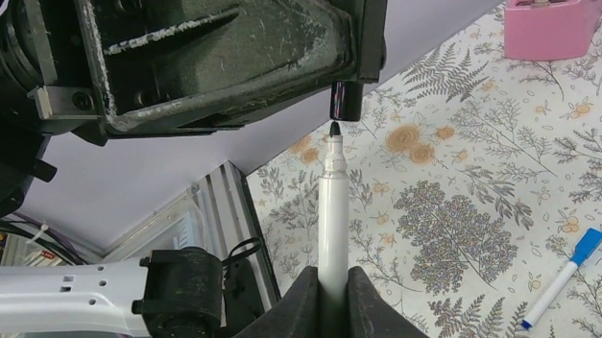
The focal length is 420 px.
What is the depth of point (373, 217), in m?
0.50
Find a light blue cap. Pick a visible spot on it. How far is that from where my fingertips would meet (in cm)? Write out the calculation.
Where the fingertips would meet: pixel (332, 274), depth ≈ 14.9 cm
Light blue cap: pixel (589, 242), depth ≈ 36.0 cm
Forward = object depth - fingertip depth = 36.0 - 14.9 = 21.1 cm
Right of the fingertips ≈ 22.4 cm
Down from the fingertips ≈ -0.2 cm
Distance = √(forward² + right² + down²) = √(21.1² + 22.4² + (-0.2)²) = 30.8 cm
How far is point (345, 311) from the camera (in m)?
0.12
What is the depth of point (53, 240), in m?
0.67
